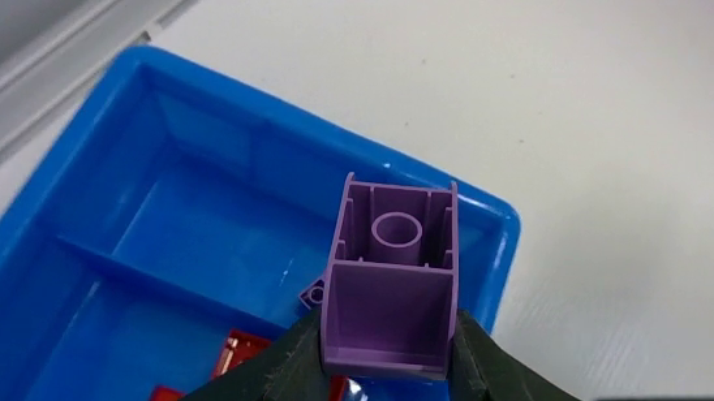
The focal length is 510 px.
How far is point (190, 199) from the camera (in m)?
0.290
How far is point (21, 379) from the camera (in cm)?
23.3
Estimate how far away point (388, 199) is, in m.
0.143
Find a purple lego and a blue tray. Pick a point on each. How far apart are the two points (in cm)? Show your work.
Purple lego: pixel (390, 300), depth ≈ 12.7 cm
Blue tray: pixel (170, 225), depth ≈ 28.3 cm
Difference across the image ≈ 13.2 cm
Depth difference = 28.3 − 12.7 = 15.6 cm
Straight-line distance = √(difference across the image² + depth difference²) = √(13.2² + 15.6²) = 20.4 cm
